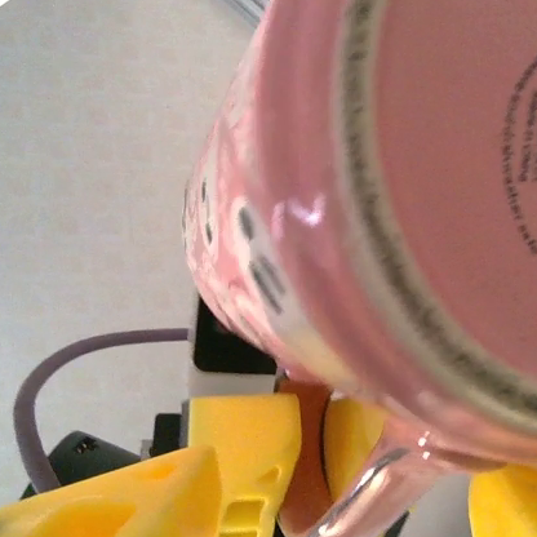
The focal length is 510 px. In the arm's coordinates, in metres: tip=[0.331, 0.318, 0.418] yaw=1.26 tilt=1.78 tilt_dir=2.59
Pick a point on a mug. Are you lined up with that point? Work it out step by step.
Mug: pixel (469, 200)
Spot straight below the gripper: (371, 497)
Gap right in the image ~ 0.046 m
Gap up in the image ~ -0.028 m (measured in the arm's xy plane; from this camera angle, the point appears above the landing spot)
Image right, in the arm's axes = (cos(yaw), sin(yaw)) = (cos(1.26), sin(1.26)) = (0.306, 0.952)
Image up, in the arm's axes = (-sin(yaw), cos(yaw)) = (-0.952, 0.306)
Move = gap right * image right + gap up * image up = 0.046 * (0.306, 0.952) + (-0.028) * (-0.952, 0.306) = (0.041, 0.035) m
Goal = tip + move = (0.331, 0.318) + (0.041, 0.035) = (0.372, 0.353) m
Distance to move = sqrt(0.041**2 + 0.035**2) = 0.054 m
Lined up (within 0.02 m)? 0.054 >= 0.02, so no
